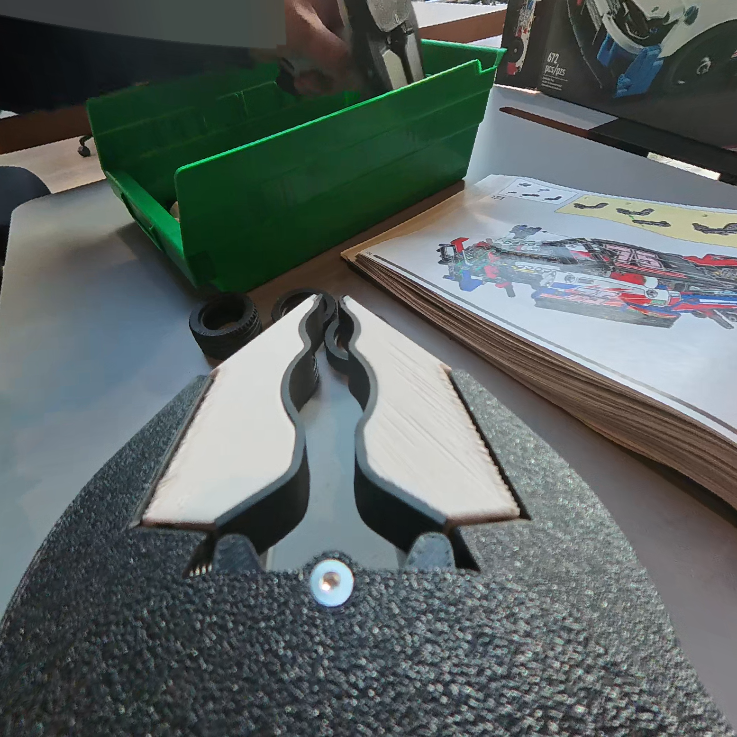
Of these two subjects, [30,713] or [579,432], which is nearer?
[30,713]

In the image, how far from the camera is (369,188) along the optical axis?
11.33 inches

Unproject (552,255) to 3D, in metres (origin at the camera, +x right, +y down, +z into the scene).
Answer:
(0.114, -0.072, 0.246)

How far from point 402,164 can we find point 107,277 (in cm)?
26.1

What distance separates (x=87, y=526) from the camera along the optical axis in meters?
0.060

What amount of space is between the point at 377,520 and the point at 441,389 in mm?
34

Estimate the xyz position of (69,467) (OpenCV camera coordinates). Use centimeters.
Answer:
(-16.0, 5.2, 19.4)

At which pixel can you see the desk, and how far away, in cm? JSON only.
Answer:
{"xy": [86, 326], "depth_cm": 26.1}

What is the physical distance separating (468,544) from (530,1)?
2.139 ft

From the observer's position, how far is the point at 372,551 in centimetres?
17.0

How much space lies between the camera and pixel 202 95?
331 millimetres

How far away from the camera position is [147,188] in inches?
13.50

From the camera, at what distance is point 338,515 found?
7.03 inches

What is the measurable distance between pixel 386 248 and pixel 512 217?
104 millimetres

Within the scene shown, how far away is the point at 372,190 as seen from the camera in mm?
291

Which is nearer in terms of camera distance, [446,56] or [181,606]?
[181,606]

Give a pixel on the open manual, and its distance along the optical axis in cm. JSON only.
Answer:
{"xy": [618, 326], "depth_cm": 20.0}

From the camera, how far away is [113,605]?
5.2 centimetres

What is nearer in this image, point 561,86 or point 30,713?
point 30,713
